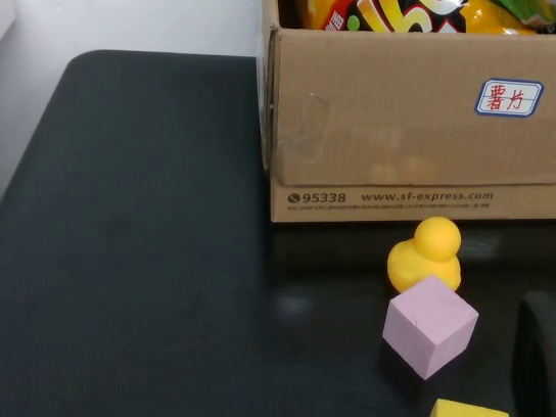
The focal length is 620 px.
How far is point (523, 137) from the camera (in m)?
0.405
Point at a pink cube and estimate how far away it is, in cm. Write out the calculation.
Location: (430, 322)
Opposite edges: (399, 295), (459, 354)
Apparent span = sqrt((459 - 399)^2 + (354 - 295)^2) = 84 px
True span: about 5.0 cm
Depth = focal length * true span / apparent span = 620 * 5.0 / 84 = 36.9 cm
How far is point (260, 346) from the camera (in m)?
0.366
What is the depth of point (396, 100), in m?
0.373
